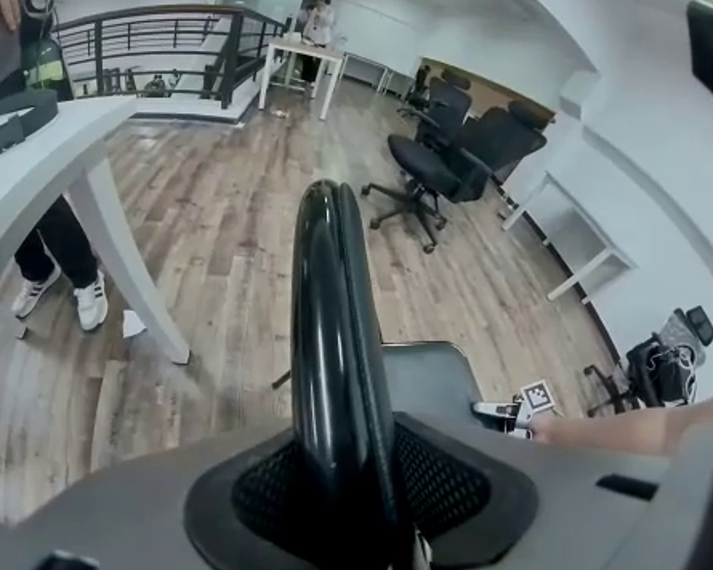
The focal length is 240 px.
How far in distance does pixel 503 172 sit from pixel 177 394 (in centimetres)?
432.9

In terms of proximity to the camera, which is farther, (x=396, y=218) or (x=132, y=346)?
(x=396, y=218)

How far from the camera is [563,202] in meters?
2.364

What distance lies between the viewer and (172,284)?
0.802 metres

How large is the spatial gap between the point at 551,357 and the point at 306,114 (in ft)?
10.958

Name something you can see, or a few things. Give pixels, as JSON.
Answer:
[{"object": "person", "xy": [60, 256]}]

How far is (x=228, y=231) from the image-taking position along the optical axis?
1.063m

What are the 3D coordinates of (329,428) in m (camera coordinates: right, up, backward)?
(-0.009, -0.045, -0.068)

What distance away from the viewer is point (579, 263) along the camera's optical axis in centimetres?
221.0

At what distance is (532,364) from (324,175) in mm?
1887

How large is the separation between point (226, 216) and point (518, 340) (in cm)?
181.9

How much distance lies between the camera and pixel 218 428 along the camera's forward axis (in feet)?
1.931

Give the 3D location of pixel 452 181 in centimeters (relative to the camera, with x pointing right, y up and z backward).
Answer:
(52.3, 56.9, -121.9)

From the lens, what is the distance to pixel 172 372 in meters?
0.629

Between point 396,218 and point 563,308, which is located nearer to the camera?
point 396,218

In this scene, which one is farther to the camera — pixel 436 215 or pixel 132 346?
pixel 436 215

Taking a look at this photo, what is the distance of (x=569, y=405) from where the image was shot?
1.139 meters

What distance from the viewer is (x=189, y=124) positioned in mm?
1623
